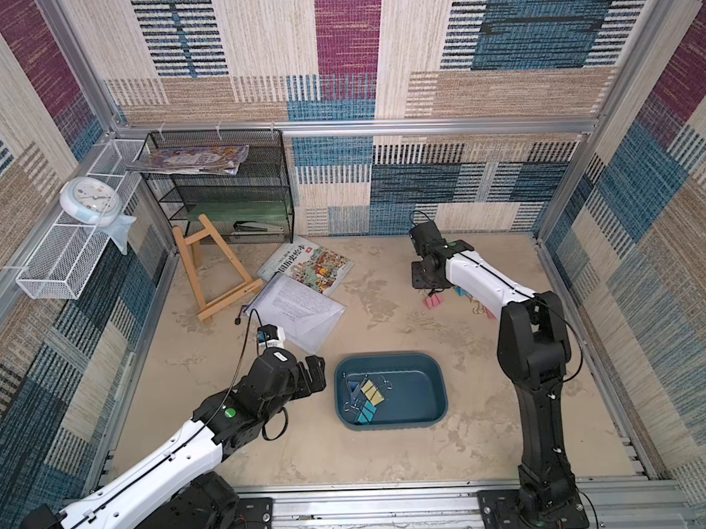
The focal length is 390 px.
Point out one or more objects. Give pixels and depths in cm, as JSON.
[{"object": "teal plastic storage box", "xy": [422, 403], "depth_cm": 89.3}, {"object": "magazine on shelf top", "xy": [217, 160], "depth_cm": 88.3}, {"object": "colourful picture book", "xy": [322, 268], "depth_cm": 113.9}, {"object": "black wire shelf rack", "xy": [251, 205], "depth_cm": 111.2}, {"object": "wooden easel stand", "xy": [251, 285], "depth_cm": 105.0}]
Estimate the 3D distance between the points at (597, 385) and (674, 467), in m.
0.20
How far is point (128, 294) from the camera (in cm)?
101.7
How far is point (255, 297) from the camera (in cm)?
107.2
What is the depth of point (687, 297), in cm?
74.4
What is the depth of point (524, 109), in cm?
94.6
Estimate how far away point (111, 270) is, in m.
0.94
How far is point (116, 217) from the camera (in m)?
0.79
